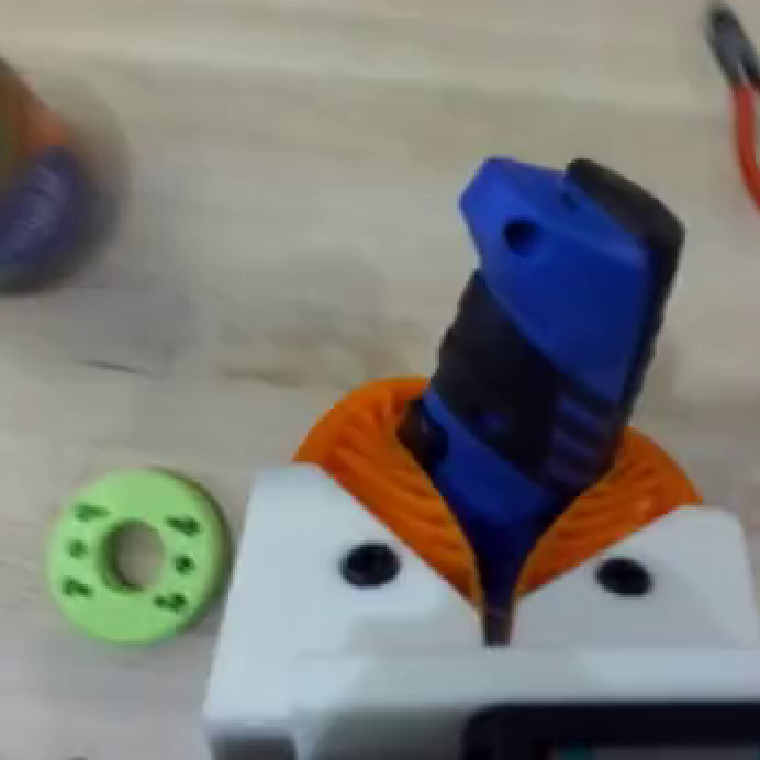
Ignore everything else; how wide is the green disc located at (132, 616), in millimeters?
92
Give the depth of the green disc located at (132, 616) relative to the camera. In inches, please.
16.2
